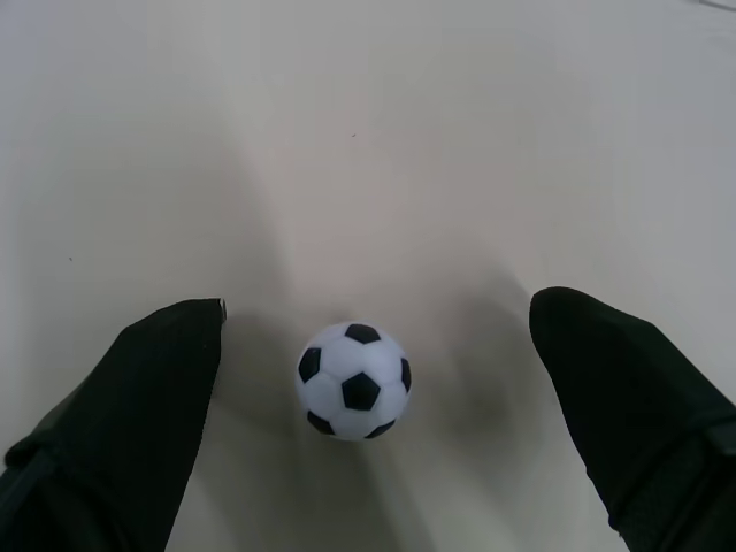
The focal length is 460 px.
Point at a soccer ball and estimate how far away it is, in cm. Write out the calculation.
Position in the image: (353, 381)
Edge pixels: (353, 323), (353, 439)
Size in the image = 439 - 323 = 116 px
True size: about 2.1 cm
Distance from the camera = focal length * true size / size in the image = 460 * 2.1 / 116 = 8.3 cm
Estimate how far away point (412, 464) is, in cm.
9.5
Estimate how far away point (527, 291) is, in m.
0.114
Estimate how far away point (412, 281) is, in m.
0.113
